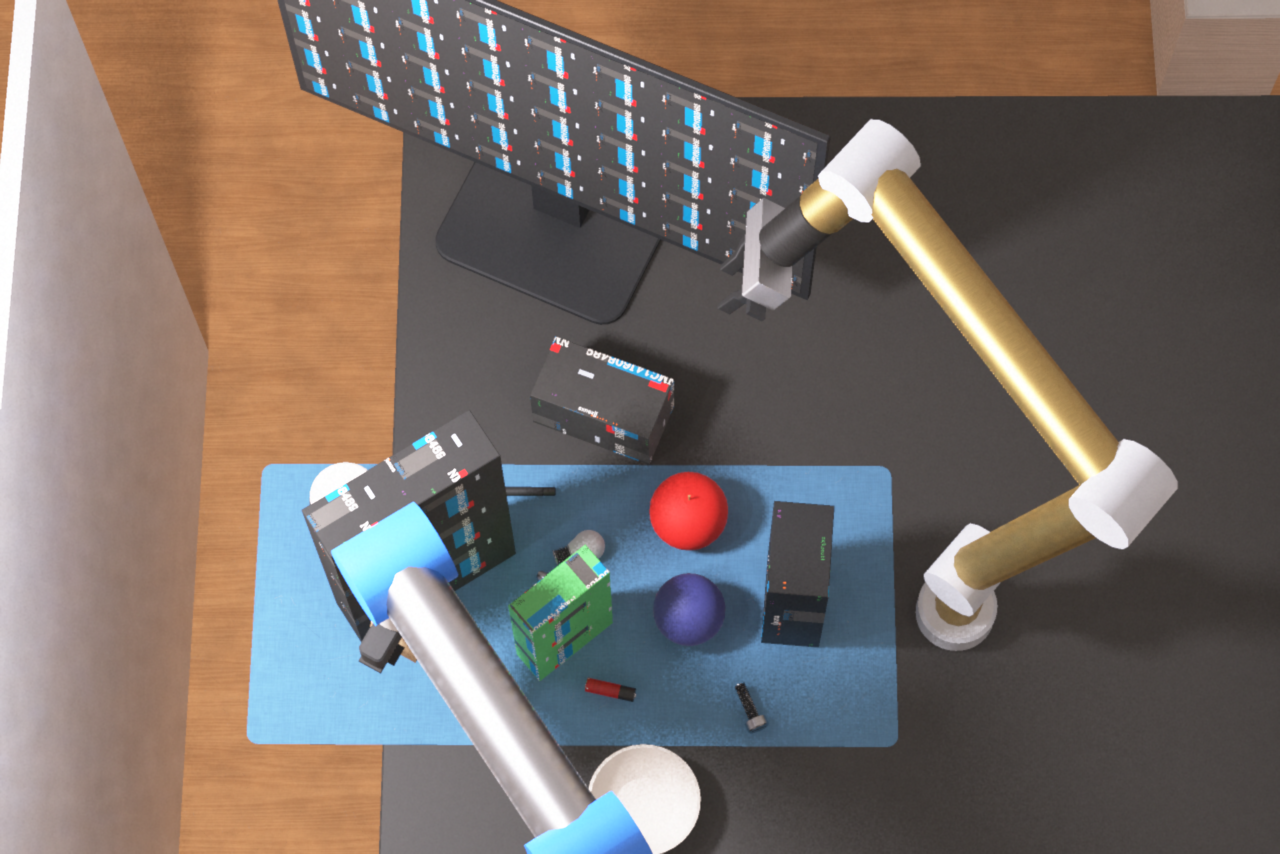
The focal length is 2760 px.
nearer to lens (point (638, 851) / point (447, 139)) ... point (638, 851)
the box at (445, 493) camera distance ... 2.6 m
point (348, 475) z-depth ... 2.8 m
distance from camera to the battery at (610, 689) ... 2.8 m
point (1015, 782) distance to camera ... 2.7 m
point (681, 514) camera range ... 2.8 m
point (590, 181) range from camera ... 2.8 m
